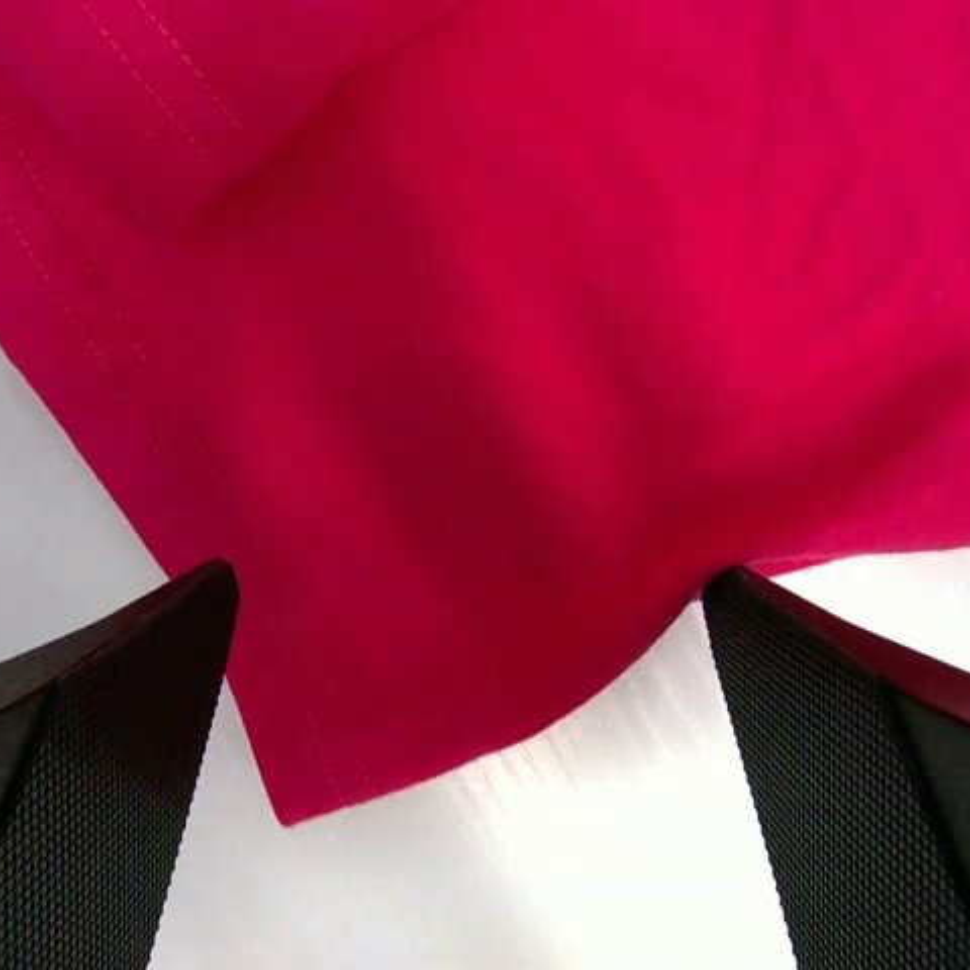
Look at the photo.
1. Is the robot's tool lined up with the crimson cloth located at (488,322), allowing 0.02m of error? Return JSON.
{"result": false}
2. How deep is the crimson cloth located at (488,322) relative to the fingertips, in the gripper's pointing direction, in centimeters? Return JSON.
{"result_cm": 3.4}
